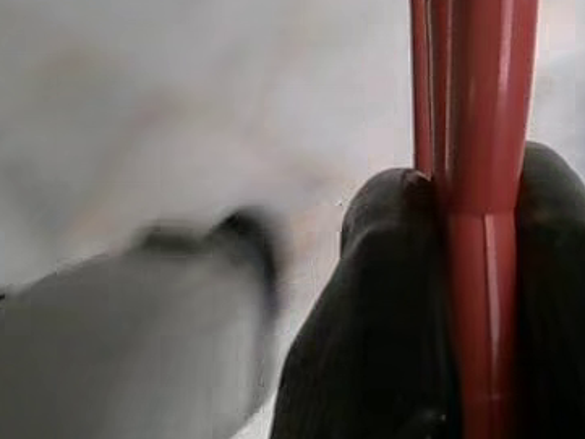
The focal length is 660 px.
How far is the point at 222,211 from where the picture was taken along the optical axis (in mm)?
617

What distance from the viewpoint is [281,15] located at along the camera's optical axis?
60.2 cm

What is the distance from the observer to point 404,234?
0.233ft

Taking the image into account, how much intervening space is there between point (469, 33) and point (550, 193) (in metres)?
0.021

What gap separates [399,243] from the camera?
0.070m

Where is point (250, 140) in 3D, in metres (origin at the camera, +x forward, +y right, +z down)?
(0.612, -0.038, -0.074)

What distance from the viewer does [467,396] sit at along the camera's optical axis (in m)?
0.064

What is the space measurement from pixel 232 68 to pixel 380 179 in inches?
21.46

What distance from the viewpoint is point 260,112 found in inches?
23.97

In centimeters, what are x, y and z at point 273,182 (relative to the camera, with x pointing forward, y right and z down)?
(61.1, -1.7, -3.5)

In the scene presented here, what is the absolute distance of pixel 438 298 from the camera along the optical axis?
63 mm

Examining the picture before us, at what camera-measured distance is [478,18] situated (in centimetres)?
6.5

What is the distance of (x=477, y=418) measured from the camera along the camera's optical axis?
0.064m

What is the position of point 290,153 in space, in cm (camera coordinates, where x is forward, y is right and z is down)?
(60.7, -0.1, -6.2)
